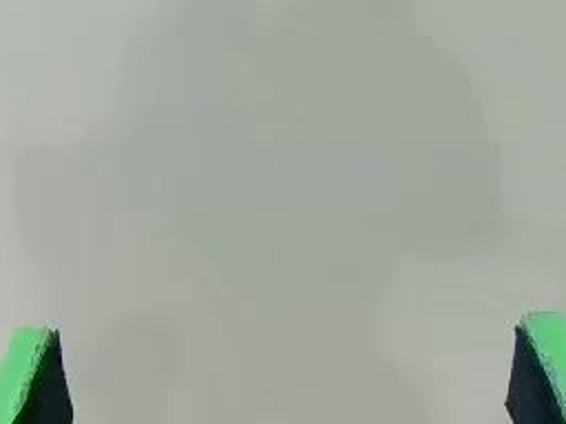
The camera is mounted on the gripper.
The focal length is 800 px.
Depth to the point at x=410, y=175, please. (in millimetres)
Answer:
250 mm
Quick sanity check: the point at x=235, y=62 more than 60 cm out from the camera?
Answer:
nope
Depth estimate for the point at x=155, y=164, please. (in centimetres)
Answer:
26.0 cm
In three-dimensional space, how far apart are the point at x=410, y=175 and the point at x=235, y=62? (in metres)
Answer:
0.067 m
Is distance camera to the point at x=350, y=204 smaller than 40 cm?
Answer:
yep
